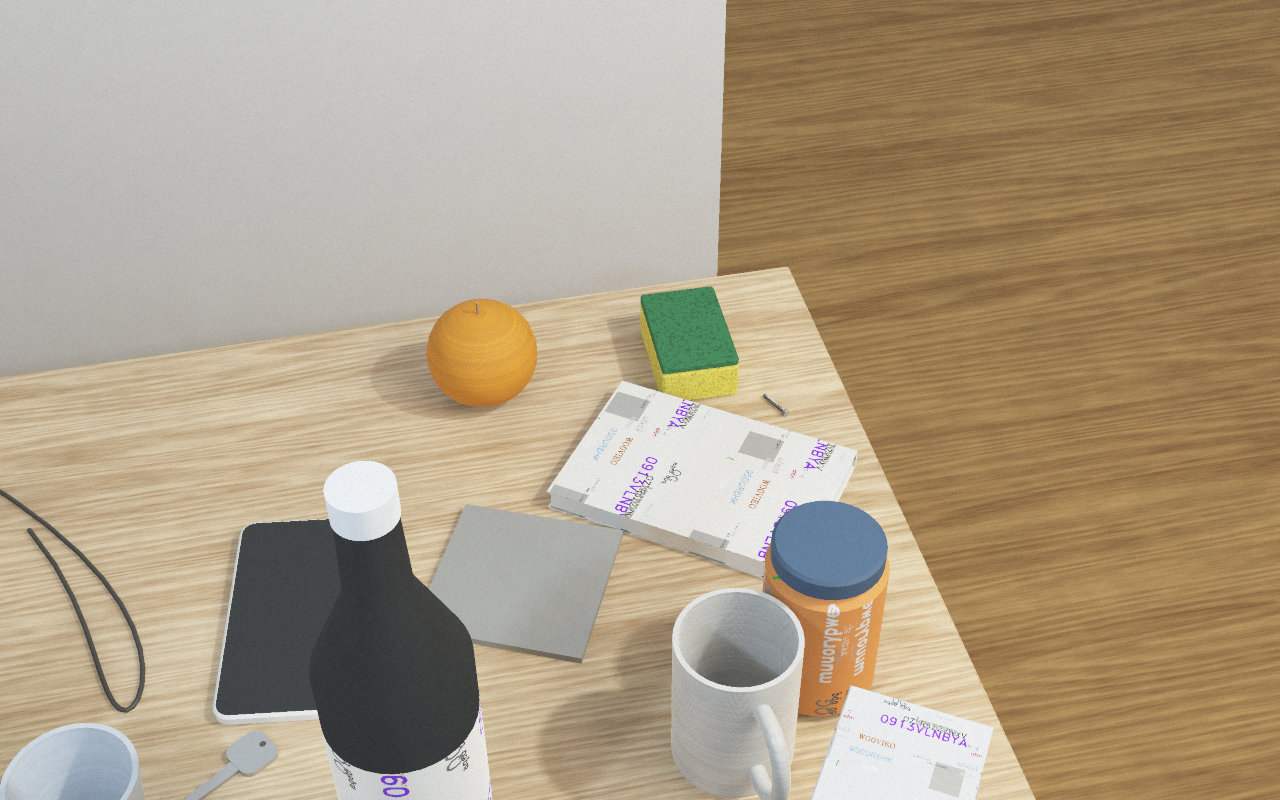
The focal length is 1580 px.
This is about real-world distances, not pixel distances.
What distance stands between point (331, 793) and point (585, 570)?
0.701 ft

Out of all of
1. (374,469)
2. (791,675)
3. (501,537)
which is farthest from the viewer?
(501,537)

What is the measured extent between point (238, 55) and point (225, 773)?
641 millimetres

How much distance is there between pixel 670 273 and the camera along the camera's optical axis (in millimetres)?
1550

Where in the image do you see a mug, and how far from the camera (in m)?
(736, 718), 0.841 m

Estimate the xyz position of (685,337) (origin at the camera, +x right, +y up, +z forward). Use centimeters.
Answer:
(3.3, 4.5, 113.2)

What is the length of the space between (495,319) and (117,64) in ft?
1.416

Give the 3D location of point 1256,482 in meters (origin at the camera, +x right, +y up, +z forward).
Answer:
(0.755, -0.101, 1.939)

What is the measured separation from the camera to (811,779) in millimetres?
901

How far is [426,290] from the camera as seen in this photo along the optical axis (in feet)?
4.922

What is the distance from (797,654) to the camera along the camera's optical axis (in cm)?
84.3

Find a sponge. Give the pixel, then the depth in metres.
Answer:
(689, 343), 1.128 metres

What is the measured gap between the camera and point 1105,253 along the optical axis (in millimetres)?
2278

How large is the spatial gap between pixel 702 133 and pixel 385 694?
85.4cm

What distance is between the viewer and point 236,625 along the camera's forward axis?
38.39 inches

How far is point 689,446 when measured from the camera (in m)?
1.078

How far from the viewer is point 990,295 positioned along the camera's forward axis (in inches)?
86.98

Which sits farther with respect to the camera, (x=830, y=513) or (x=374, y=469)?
(x=830, y=513)

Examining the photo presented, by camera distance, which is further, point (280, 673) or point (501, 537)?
point (501, 537)
